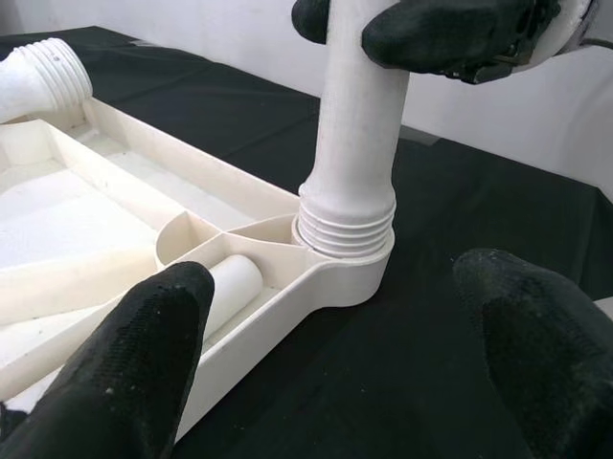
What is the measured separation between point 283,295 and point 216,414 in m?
0.07

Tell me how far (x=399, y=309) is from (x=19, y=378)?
202mm

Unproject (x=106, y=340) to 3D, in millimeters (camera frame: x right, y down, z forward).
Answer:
(-34, 19, 65)

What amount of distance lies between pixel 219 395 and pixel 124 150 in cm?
28.5

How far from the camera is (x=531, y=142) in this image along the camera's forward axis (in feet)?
1.27

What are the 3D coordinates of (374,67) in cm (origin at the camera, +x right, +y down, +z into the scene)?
(2.8, -7.0, 16.9)

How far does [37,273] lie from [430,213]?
0.956 ft

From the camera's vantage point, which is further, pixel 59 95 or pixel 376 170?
pixel 59 95

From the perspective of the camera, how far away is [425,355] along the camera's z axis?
226 mm

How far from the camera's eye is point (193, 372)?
8.5 cm

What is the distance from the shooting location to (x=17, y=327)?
212 mm

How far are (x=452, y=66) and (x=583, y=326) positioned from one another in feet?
0.41

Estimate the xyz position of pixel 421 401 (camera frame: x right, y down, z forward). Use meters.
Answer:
(0.058, 0.090, 0.203)

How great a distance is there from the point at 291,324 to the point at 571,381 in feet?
0.57

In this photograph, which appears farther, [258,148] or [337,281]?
[258,148]

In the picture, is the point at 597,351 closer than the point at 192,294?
Yes

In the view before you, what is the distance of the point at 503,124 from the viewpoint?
0.40 meters

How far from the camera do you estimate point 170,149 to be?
0.34 m

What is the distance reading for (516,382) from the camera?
0.07m

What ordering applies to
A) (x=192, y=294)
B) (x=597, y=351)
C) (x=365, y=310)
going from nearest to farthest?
(x=597, y=351), (x=192, y=294), (x=365, y=310)

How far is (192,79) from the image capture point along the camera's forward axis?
0.59 meters

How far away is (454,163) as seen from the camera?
1.352 ft

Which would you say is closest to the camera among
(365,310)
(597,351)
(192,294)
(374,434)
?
(597,351)
